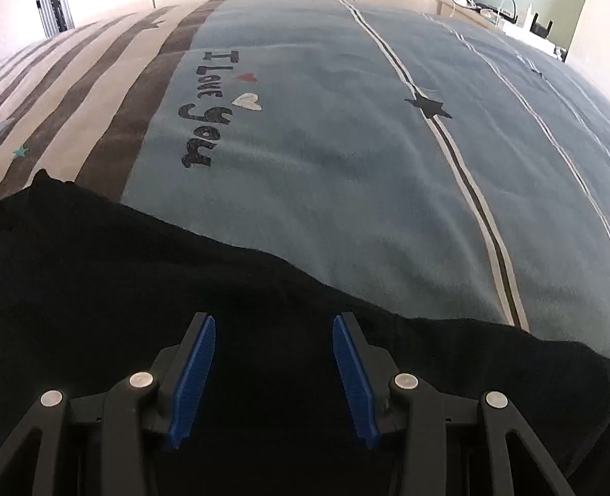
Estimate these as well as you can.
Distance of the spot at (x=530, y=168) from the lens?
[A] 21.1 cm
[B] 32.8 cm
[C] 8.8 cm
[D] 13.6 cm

[A]

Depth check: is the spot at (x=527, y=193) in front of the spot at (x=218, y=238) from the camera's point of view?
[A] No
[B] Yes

[A]

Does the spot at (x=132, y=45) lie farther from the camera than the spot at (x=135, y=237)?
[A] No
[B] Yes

[B]

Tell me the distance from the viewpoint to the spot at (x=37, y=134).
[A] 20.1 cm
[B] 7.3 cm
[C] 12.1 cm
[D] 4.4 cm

[A]

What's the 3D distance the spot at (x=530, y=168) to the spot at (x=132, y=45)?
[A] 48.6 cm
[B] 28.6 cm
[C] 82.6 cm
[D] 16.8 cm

[A]

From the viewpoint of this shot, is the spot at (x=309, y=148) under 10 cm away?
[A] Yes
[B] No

[B]

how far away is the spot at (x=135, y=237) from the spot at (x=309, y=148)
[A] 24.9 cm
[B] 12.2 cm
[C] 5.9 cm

[B]

